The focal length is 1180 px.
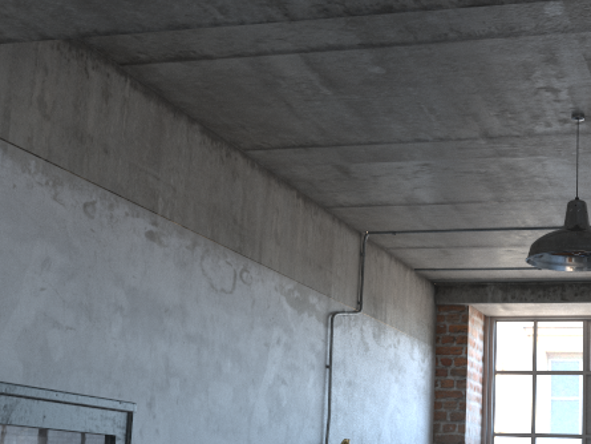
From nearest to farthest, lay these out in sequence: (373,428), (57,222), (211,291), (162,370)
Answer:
(57,222), (162,370), (211,291), (373,428)

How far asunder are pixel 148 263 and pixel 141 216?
0.24 m

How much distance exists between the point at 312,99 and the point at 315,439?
2810mm

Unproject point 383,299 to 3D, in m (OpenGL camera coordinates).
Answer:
(0.69, -0.62, -9.30)

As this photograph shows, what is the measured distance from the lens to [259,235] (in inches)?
278

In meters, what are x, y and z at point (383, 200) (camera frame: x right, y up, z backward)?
(0.58, 0.15, -7.82)

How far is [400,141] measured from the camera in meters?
6.49

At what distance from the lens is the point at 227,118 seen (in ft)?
20.7

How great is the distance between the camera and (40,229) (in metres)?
4.97

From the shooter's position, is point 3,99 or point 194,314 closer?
point 3,99

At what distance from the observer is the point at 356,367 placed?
28.4ft

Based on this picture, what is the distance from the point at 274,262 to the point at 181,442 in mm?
1558

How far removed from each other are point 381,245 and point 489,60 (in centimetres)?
416

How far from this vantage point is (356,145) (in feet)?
21.7

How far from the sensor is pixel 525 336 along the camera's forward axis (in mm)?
11259

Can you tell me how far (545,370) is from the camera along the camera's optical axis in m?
11.1

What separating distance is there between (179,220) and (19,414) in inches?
96.0

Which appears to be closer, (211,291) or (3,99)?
(3,99)

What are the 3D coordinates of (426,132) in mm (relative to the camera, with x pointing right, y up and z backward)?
(704, 480, -6295)

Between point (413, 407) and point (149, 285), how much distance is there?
4.73m

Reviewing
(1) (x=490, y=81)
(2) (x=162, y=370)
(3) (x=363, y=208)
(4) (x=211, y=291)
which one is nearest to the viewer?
(1) (x=490, y=81)

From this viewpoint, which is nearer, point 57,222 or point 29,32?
point 29,32

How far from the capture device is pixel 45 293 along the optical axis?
499 cm
